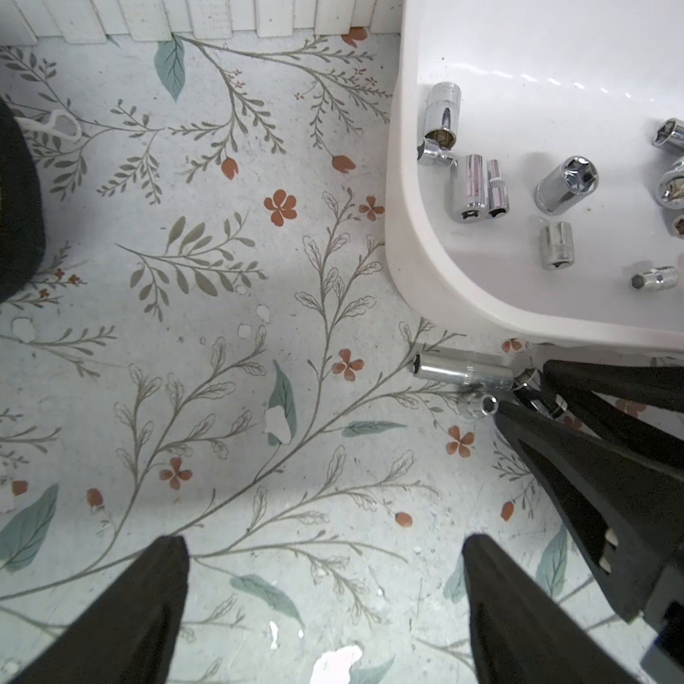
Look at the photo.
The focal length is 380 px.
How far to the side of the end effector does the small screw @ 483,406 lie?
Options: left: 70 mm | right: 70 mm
right: 70 mm
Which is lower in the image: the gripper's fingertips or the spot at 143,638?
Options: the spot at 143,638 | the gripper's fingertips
the spot at 143,638
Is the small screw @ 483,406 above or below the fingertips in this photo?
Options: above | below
above
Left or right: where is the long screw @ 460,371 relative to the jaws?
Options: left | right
right
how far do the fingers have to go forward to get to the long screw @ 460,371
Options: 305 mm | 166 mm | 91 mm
91 mm
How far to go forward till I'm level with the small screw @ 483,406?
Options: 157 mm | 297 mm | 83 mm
83 mm
